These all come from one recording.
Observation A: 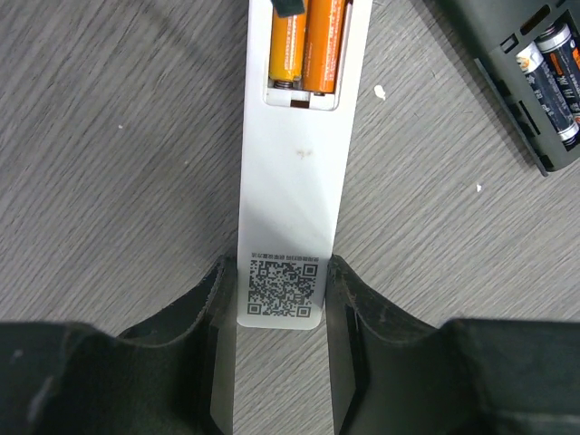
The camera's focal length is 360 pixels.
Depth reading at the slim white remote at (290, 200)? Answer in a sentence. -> The slim white remote at (290, 200) sits 123 mm from the camera.
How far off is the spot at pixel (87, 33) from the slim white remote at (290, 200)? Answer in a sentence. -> The distance from the slim white remote at (290, 200) to the spot at pixel (87, 33) is 87 mm.
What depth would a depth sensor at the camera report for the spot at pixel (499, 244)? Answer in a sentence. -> In camera coordinates, the spot at pixel (499, 244) has a depth of 165 mm.
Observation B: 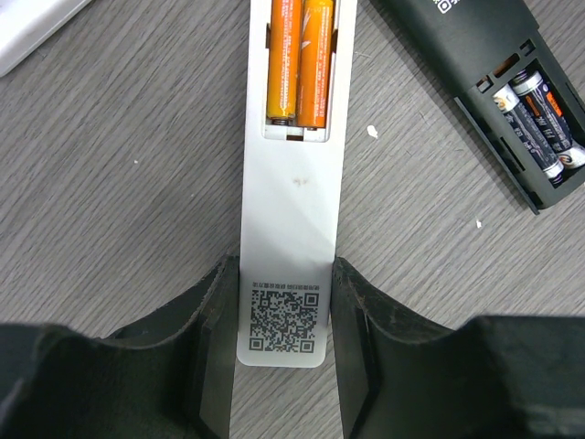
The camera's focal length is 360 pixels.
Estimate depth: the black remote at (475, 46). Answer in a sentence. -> In this image, the depth of the black remote at (475, 46) is roughly 129 mm.
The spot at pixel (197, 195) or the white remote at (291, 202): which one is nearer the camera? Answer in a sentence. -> Between the spot at pixel (197, 195) and the white remote at (291, 202), the one closer to the camera is the white remote at (291, 202).
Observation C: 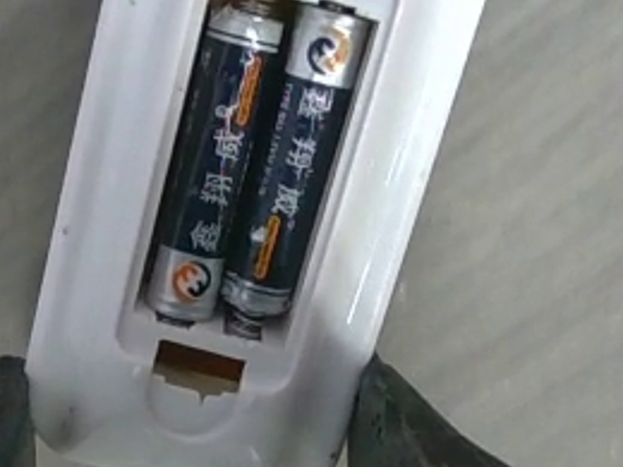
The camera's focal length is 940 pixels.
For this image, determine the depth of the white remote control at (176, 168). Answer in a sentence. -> The depth of the white remote control at (176, 168) is 126 mm.
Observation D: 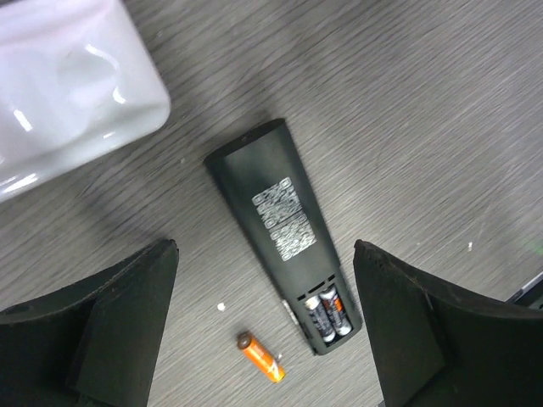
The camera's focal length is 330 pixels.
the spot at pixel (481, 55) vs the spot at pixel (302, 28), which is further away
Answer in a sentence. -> In terms of distance to the camera, between the spot at pixel (481, 55) and the spot at pixel (302, 28) the larger belongs to the spot at pixel (481, 55).
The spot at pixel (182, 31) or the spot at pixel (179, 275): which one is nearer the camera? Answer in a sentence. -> Of the spot at pixel (182, 31) and the spot at pixel (179, 275), the camera is closer to the spot at pixel (182, 31).
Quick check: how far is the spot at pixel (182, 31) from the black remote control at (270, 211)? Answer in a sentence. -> From the spot at pixel (182, 31) to the black remote control at (270, 211) it is 81 mm.
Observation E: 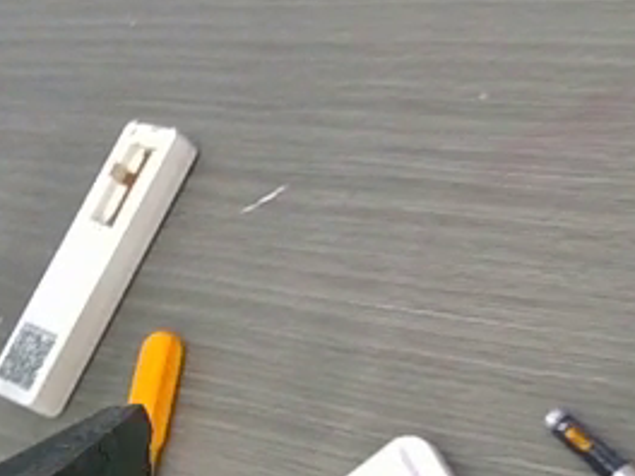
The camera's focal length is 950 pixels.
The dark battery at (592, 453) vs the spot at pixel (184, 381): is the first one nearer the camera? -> yes
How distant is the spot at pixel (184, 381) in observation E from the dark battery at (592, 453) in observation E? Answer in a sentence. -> The segment joining the dark battery at (592, 453) in observation E and the spot at pixel (184, 381) in observation E has a length of 192 mm.
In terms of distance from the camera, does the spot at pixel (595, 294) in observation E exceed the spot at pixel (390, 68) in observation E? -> no
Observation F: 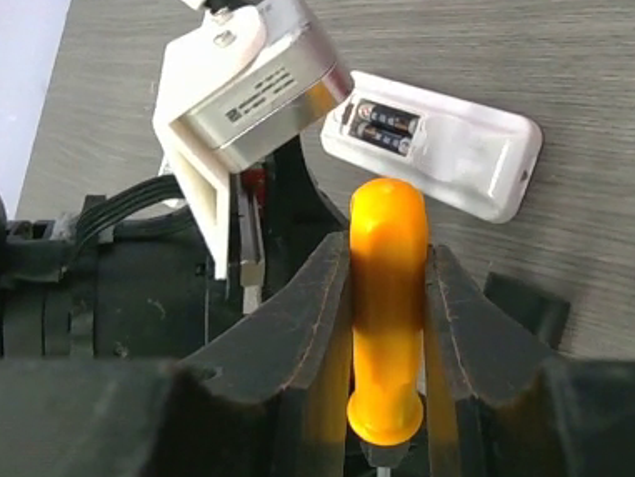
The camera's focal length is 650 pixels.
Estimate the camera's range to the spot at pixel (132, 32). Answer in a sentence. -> The distance between the lens and the spot at pixel (132, 32) is 608 mm.
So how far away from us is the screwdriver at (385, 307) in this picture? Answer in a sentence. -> Measured from the camera, the screwdriver at (385, 307) is 134 mm away.
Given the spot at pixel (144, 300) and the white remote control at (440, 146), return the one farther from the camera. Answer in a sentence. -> Between the spot at pixel (144, 300) and the white remote control at (440, 146), the greater distance from the camera belongs to the white remote control at (440, 146).
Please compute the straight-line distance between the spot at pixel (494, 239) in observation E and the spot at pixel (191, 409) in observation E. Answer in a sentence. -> As the crow flies, the spot at pixel (494, 239) in observation E to the spot at pixel (191, 409) in observation E is 151 mm.
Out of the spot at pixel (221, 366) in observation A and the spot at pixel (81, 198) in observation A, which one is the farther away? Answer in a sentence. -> Comparing the spot at pixel (81, 198) in observation A and the spot at pixel (221, 366) in observation A, the more distant object is the spot at pixel (81, 198) in observation A.
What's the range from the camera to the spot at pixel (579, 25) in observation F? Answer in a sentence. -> The image puts the spot at pixel (579, 25) in observation F at a depth of 274 mm.
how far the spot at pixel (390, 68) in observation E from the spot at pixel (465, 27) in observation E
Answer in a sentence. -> The spot at pixel (390, 68) in observation E and the spot at pixel (465, 27) in observation E sit about 40 mm from each other.
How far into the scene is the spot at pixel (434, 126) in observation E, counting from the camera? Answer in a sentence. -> The spot at pixel (434, 126) in observation E is at a depth of 425 mm.
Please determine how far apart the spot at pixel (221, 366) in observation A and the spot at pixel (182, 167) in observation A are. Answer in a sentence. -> The vector from the spot at pixel (221, 366) in observation A to the spot at pixel (182, 167) in observation A has a length of 75 mm.
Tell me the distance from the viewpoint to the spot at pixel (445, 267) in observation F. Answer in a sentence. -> The distance between the lens and the spot at pixel (445, 267) in observation F is 120 mm.
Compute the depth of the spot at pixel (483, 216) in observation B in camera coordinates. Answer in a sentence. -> Relative to the camera, the spot at pixel (483, 216) in observation B sits at a depth of 155 mm.
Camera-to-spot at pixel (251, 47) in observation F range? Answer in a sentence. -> The depth of the spot at pixel (251, 47) in observation F is 162 mm.
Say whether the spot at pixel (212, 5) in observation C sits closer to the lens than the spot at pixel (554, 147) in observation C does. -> yes
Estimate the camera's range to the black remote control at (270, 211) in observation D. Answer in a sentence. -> The camera depth at the black remote control at (270, 211) in observation D is 153 mm.
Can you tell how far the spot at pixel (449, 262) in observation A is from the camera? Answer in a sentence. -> Looking through the camera, the spot at pixel (449, 262) in observation A is about 166 mm away.
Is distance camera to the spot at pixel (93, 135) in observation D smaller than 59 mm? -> no
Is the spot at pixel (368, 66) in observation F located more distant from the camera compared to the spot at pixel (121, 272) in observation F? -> yes
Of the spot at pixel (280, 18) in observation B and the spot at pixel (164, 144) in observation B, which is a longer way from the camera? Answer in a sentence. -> Seen from the camera, of the spot at pixel (280, 18) in observation B and the spot at pixel (164, 144) in observation B the further one is the spot at pixel (164, 144) in observation B.
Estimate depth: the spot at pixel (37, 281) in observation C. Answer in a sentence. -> The spot at pixel (37, 281) in observation C lies at roughly 156 mm from the camera.
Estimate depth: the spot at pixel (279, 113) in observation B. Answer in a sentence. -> The spot at pixel (279, 113) in observation B appears at a camera distance of 121 mm.
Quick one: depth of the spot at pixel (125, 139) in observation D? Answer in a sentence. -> The depth of the spot at pixel (125, 139) in observation D is 118 mm.
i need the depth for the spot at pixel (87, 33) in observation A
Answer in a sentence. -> Measured from the camera, the spot at pixel (87, 33) in observation A is 115 mm away.
